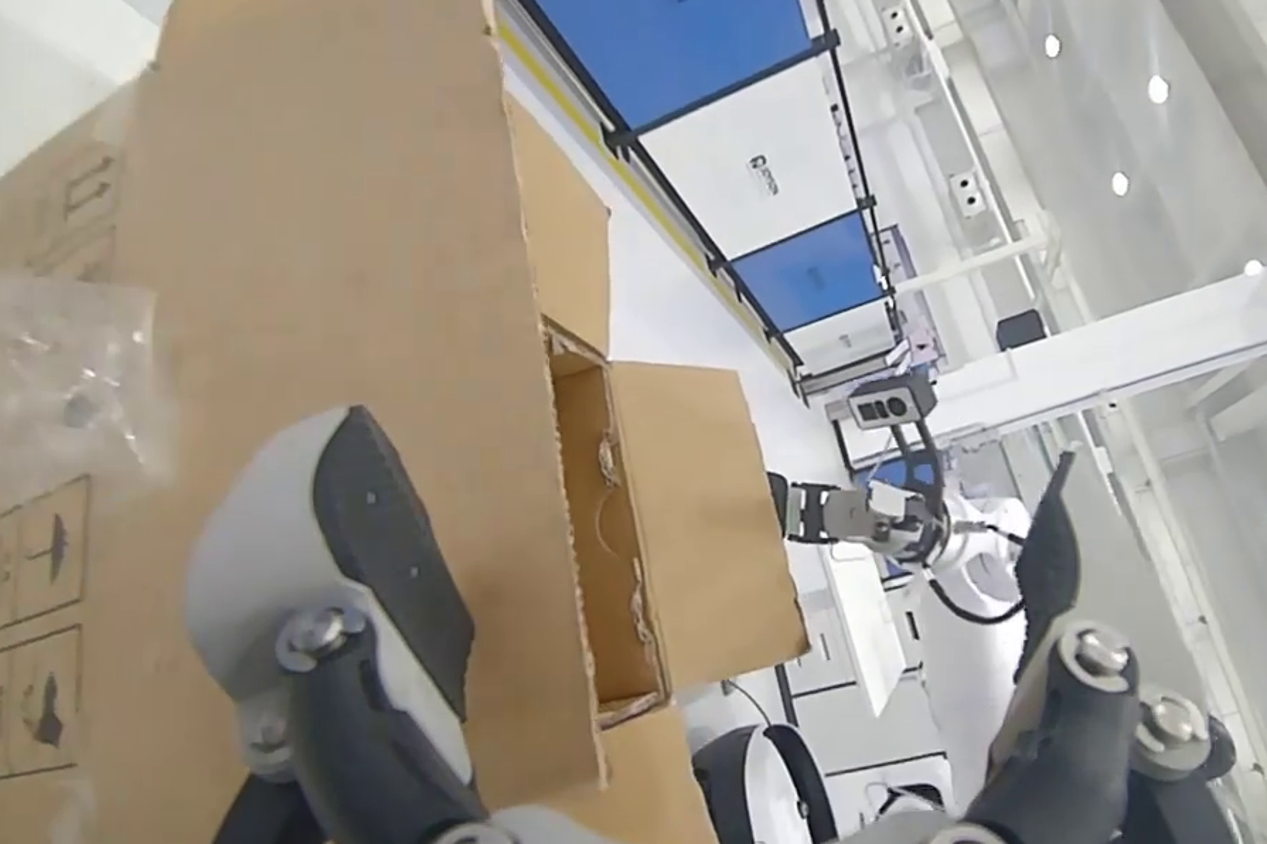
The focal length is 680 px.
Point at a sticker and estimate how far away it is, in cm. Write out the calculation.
Pixel: (30, 691)
Opposite edges: (29, 639), (29, 773)
Size in pixels = 773 - 639 = 134 px
True size ≈ 3.3 cm
Distance from the camera = focal length · true size / size in pixels = 680 · 3.3 / 134 = 16.7 cm
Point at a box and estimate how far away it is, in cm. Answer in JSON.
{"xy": [331, 198], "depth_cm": 18.1}
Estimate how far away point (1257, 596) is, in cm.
645.4
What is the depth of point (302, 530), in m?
0.082
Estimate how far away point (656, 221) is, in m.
3.463
